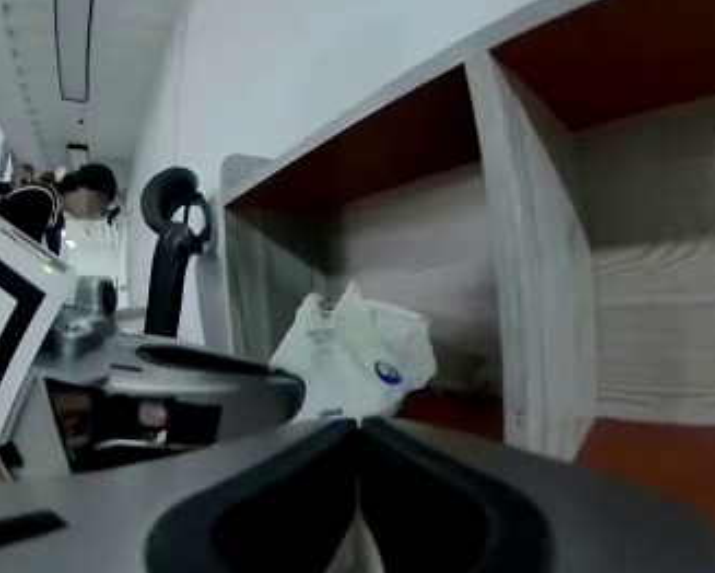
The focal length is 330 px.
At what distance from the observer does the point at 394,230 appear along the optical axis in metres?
0.328

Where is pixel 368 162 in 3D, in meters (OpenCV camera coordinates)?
(0.009, -0.094, 0.241)

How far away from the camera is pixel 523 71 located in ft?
0.395

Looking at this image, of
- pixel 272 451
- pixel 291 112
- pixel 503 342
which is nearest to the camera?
pixel 272 451

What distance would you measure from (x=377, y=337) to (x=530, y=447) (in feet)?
0.395

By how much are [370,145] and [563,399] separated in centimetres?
18.4

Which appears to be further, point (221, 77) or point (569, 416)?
point (221, 77)

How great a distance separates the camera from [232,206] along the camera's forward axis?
33.9 centimetres

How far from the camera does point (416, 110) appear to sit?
15.9cm

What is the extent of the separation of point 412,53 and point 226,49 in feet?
2.324

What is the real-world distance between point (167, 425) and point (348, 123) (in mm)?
180

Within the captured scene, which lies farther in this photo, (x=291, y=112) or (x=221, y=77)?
(x=221, y=77)

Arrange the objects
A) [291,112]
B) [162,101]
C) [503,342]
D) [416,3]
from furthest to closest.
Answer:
[162,101], [291,112], [416,3], [503,342]

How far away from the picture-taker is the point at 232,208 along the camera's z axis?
13.56 inches

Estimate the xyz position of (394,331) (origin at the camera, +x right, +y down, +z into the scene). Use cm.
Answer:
(2.6, 3.2, 23.4)

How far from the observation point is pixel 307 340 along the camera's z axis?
0.200 m

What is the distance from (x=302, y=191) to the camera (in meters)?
0.311

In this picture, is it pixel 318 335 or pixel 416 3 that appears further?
pixel 416 3

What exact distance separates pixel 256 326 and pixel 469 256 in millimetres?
239

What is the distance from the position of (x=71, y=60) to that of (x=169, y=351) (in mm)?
2238

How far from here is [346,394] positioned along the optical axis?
20.4 cm

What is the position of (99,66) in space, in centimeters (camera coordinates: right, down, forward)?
(-188.4, -154.5, 172.2)

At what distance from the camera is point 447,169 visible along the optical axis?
0.271 m
